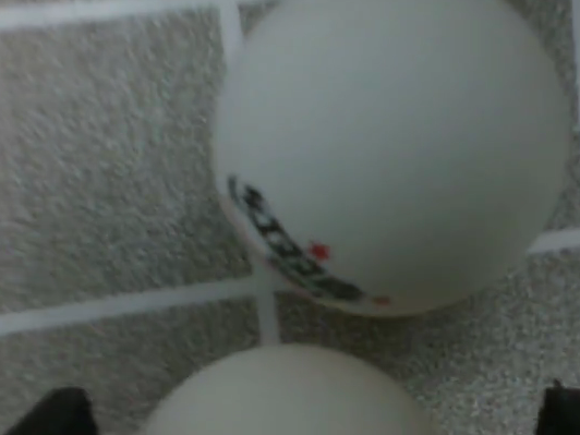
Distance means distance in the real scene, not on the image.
Going straight from pixel (179, 97) to pixel (560, 400) covers 6.0cm.
Depth comparison of pixel (72, 123) and pixel (466, 61): the farther is pixel (72, 123).
The camera's distance to pixel (94, 242) comes out to 12.9cm.
The z-distance from the camera to pixel (552, 395) is 11.3cm.
Pixel (560, 400) sits 11.0cm from the camera.
From where the picture was taken, pixel (146, 413) is about 13.2cm away.
The z-distance from the camera to pixel (179, 97) is 12.9cm.
